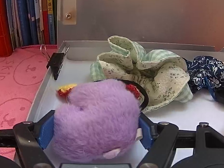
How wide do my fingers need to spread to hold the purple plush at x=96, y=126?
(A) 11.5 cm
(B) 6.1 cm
B
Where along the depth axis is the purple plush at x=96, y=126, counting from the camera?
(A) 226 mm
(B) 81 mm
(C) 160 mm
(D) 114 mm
D
